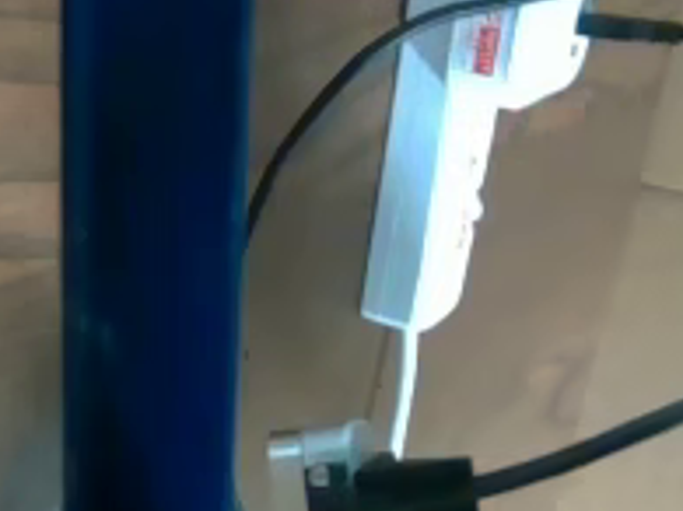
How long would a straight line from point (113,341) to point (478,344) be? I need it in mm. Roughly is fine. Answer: approx. 601 millimetres
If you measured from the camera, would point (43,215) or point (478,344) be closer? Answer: point (43,215)
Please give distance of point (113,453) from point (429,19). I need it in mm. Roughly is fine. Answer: approx. 400 millimetres
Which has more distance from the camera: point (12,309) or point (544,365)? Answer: point (544,365)
